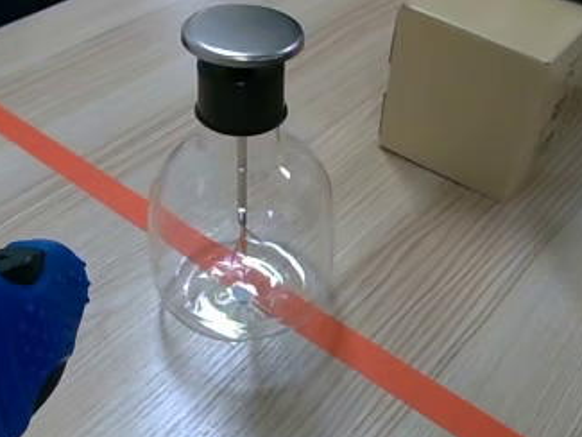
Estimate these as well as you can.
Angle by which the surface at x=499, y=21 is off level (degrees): 1 degree
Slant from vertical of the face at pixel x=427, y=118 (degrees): 1 degree
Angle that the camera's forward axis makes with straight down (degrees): 47 degrees
